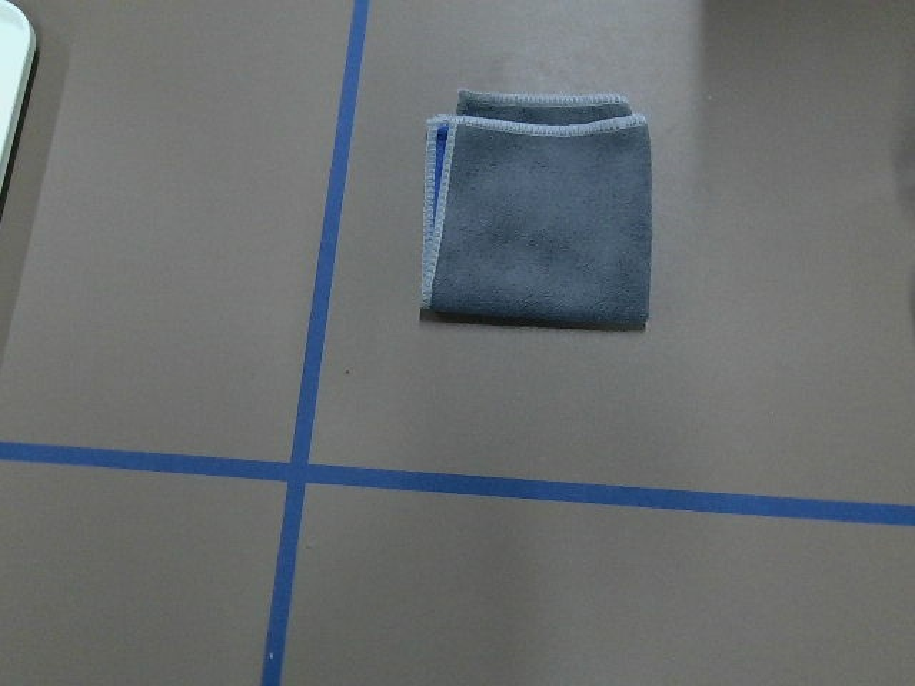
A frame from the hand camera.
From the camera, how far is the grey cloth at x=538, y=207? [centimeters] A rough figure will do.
Somewhere near 38 centimeters.

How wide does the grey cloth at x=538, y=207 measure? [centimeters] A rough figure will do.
Maybe 13 centimeters.

